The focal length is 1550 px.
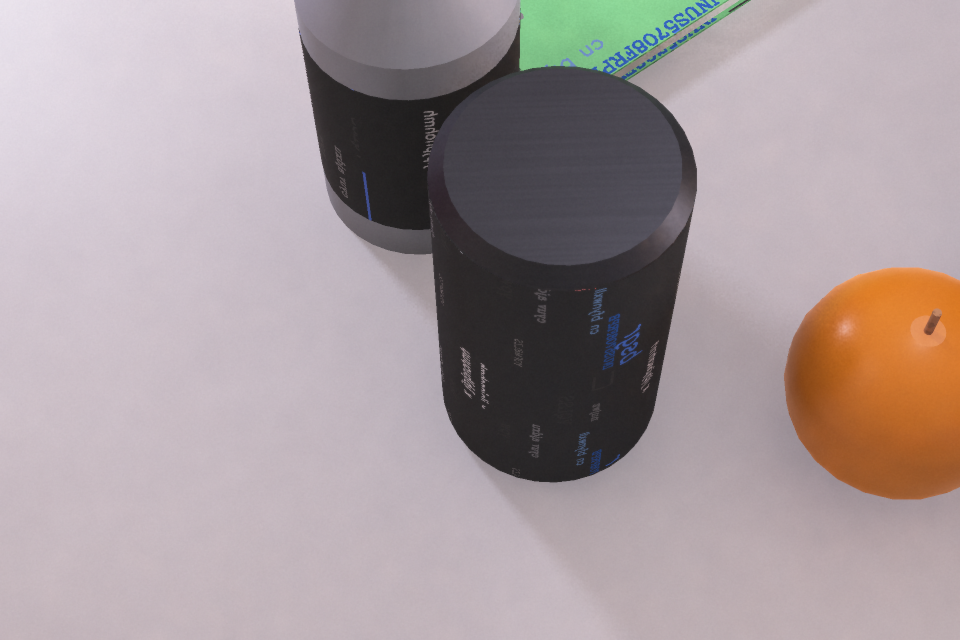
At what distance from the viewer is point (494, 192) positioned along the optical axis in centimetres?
37.3

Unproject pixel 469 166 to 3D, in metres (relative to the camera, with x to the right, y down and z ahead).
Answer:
(-0.003, -0.037, 0.377)

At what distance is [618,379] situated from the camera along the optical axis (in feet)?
1.358

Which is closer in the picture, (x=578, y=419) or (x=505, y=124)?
(x=505, y=124)

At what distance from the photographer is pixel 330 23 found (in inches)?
16.76

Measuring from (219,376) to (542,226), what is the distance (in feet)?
0.519

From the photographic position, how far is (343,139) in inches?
18.29

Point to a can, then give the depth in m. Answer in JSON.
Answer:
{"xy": [556, 266], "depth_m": 0.363}

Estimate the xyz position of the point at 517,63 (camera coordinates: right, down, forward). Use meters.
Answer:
(0.011, -0.076, 0.462)

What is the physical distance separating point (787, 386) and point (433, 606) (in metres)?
0.120

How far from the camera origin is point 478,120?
383 mm

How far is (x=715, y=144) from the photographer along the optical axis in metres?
0.528

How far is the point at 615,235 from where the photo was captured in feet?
1.203

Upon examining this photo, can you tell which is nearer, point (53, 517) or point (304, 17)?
point (304, 17)

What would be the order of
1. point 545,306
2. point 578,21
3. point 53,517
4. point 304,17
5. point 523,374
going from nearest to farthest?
point 545,306
point 523,374
point 304,17
point 53,517
point 578,21

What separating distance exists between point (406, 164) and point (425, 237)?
0.135ft

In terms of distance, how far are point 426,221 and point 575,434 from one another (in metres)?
0.095

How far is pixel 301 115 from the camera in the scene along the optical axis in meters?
0.536
